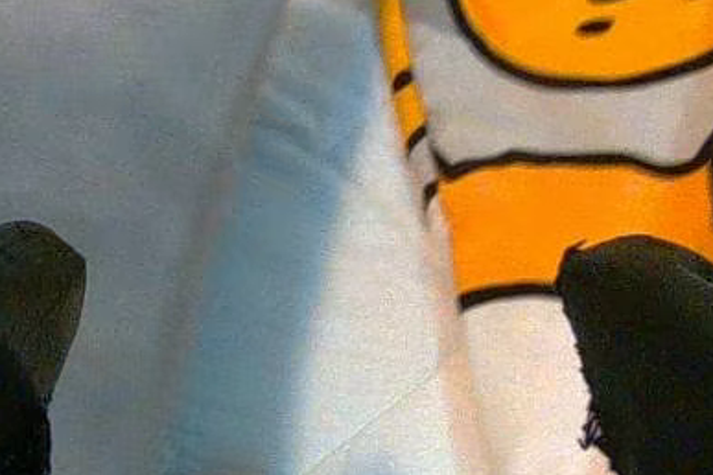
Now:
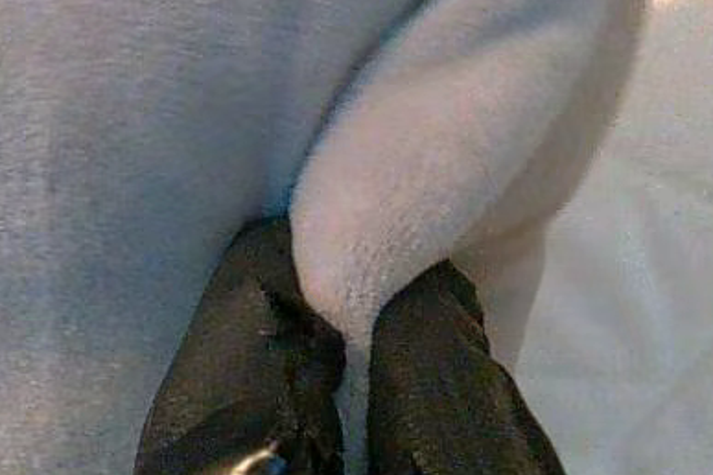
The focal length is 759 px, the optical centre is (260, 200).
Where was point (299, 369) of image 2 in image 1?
on the gripper
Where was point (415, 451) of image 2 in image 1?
on the gripper
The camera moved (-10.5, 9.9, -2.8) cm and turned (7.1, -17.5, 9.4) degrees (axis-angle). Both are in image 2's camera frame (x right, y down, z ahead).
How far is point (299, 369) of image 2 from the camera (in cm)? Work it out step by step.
In image 1: it moves with the camera, so can't triangulate
Depth by eye ≈ 6.7 cm
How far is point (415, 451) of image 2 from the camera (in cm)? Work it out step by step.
In image 1: it moves with the camera, so can't triangulate
Depth by eye ≈ 6.2 cm
